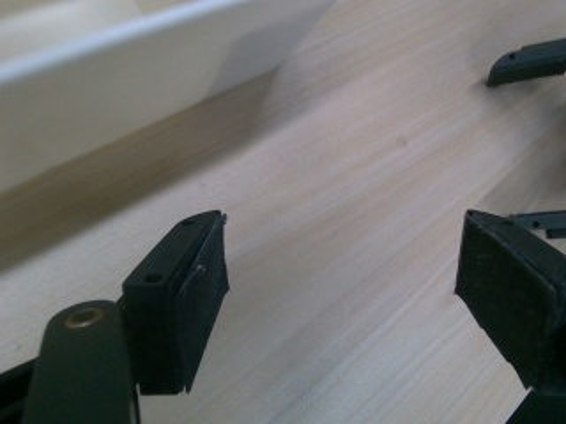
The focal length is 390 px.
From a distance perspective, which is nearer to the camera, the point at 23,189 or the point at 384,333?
the point at 23,189

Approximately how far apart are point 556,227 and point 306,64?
0.147 metres

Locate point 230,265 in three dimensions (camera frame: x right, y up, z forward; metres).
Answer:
(-0.020, -0.021, 0.151)

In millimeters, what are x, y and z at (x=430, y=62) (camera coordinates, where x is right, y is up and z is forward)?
(79, 80, 201)

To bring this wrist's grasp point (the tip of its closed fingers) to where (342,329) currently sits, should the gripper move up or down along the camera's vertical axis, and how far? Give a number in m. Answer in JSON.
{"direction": "down", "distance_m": 0.043}

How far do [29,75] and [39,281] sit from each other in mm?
86

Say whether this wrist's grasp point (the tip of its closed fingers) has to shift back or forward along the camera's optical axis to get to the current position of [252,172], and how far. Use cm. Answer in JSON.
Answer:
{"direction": "forward", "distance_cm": 4.6}

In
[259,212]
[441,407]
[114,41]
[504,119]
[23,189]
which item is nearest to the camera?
[114,41]

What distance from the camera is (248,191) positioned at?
15.7 centimetres

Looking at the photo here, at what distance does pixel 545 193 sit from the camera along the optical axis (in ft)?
0.727

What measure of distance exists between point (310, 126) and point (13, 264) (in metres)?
0.121

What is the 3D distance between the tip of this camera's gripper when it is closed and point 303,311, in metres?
0.058

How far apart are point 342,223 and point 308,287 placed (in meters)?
0.032

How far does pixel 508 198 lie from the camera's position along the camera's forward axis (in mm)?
210

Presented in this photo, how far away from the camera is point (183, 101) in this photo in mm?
139

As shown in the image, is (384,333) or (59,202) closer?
(59,202)

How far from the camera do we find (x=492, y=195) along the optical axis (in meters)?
0.205

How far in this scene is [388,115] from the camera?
0.187m

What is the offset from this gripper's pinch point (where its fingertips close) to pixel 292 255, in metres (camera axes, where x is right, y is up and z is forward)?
(-0.012, -0.011, 0.048)

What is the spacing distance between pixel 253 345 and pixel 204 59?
104 mm

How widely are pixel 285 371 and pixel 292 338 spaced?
13 millimetres

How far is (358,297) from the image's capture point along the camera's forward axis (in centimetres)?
16.9

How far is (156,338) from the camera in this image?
0.068 meters

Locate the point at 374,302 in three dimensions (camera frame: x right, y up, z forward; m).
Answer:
(0.041, -0.041, 0.171)

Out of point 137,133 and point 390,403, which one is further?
point 390,403

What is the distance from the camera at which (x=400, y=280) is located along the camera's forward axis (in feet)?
0.583

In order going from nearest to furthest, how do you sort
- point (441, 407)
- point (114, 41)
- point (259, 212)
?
point (114, 41), point (259, 212), point (441, 407)
